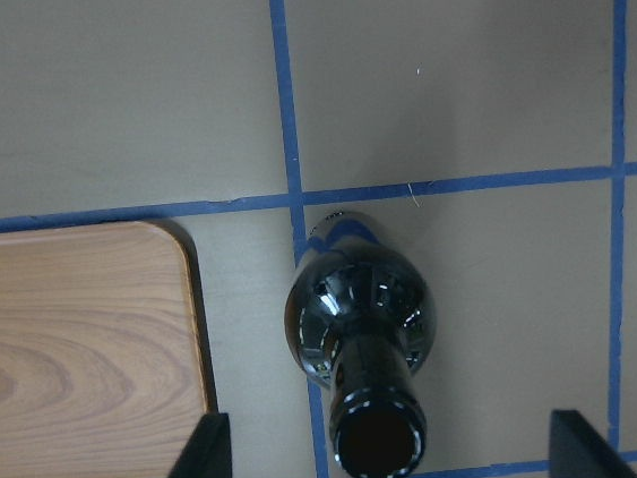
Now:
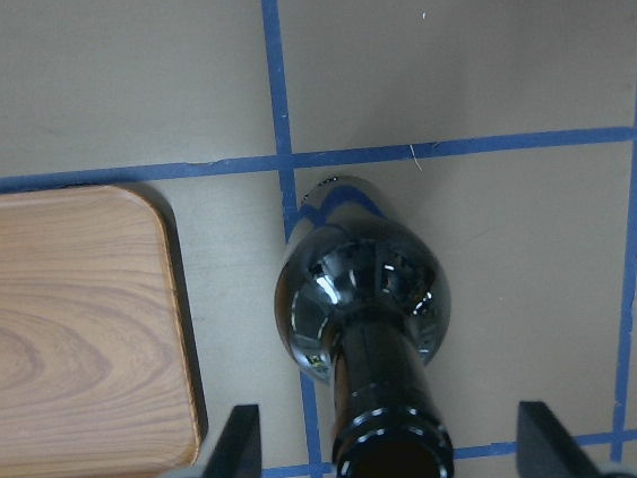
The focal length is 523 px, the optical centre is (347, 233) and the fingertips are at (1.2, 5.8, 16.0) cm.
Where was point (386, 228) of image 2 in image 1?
[381, 253]
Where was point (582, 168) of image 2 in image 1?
[565, 203]
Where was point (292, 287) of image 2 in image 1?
[299, 305]
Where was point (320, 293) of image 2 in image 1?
[323, 309]
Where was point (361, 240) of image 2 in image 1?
[359, 263]
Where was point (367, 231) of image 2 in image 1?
[364, 256]
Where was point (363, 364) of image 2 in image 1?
[356, 358]
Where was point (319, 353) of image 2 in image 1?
[323, 362]
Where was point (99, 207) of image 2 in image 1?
[128, 241]
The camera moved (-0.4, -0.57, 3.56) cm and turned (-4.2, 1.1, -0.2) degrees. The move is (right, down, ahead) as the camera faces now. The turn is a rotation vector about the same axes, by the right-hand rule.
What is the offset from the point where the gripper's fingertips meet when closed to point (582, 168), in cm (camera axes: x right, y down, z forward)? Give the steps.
Match in image 1: (565, 203)
Lens distortion: small
With the camera's turn undone = (565, 203) rotated by (4.2, -1.1, 0.2) degrees = (555, 165)
Parallax in x = 555 - 582 = -27 px
Pixels from centre = 555 - 347 = 208 px
Depth = (focal length × move right - pixels from centre × move ahead) / parallax = (523 × (-0.4) - 208 × 3.56) / (-27) = (-209.2 - 740.48) / (-27) = -949.68 / (-27) = 35.2 cm
Right of the camera = (x - centre x) × depth / focal length = (582 - 347) × 35.2 / 523 = 15.8 cm
Down from the camera = (y - centre y) × depth / focal length = (168 - 233) × 35.2 / 523 = -4.4 cm
From the fingertips = (right, down, depth) - fingertips = (15.8, -4.4, 35.2) - (1.2, 5.8, 16.0) = (14.6, -10.2, 19.2) cm
Between the fingers? no
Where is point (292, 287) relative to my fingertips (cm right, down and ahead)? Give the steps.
Match in image 1: (299, 305)
Lens distortion: small
With the camera's turn undone = (299, 305) rotated by (4.2, -1.1, 0.2) degrees = (289, 266)
Parallax in y = 266 - 287 = -21 px
Pixels from centre = 266 - 233 = 33 px
Depth = (focal length × move down - pixels from centre × move ahead) / parallax = (523 × (-0.57) - 33 × 3.56) / (-21) = (-298.11 - 117.48) / (-21) = -415.59 / (-21) = 19.8 cm
Right of the camera = (x - centre x) × depth / focal length = (292 - 347) × 19.8 / 523 = -2.1 cm
Down from the camera = (y - centre y) × depth / focal length = (287 - 233) × 19.8 / 523 = 2.0 cm
From the fingertips = (right, down, depth) - fingertips = (-2.1, 2.0, 19.8) - (1.2, 5.8, 16.0) = (-3.3, -3.8, 3.8) cm
Between the fingers? no
